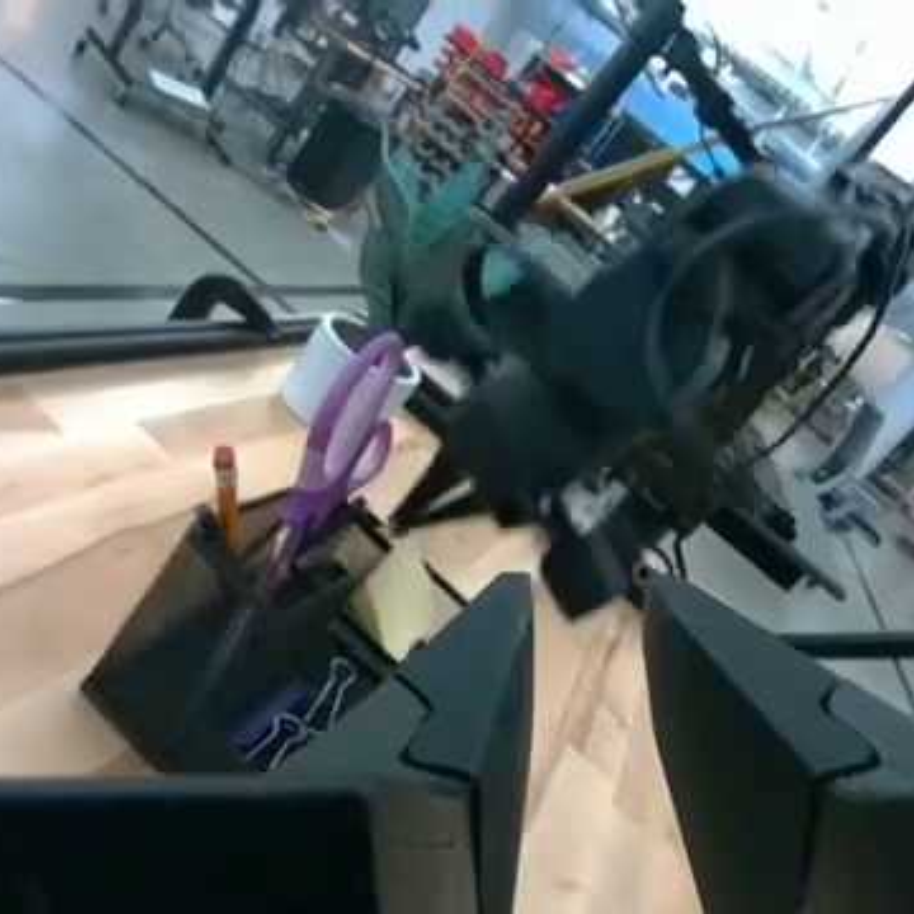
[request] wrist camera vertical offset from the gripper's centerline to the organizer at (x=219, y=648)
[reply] In the tool frame, the up-or-down offset from the tool line to the organizer is 14 centimetres down.
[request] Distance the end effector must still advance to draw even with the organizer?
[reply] Along where the gripper points, the separation between its tips and the organizer is 20 centimetres.
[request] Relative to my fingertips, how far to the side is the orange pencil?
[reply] The left-right offset of the orange pencil with respect to the end effector is 13 centimetres to the left.
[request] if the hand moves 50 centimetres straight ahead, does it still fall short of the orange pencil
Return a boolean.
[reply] False
